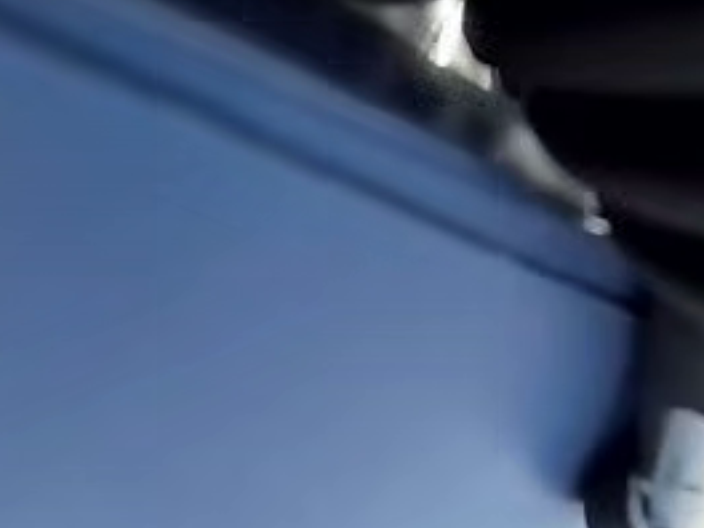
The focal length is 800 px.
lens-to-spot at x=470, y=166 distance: 5.7 centimeters
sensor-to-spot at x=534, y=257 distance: 6.2 centimeters
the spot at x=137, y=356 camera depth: 5.0 centimeters
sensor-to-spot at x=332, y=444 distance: 5.9 centimeters
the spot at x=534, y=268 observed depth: 6.2 centimeters
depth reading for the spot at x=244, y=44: 4.8 centimeters
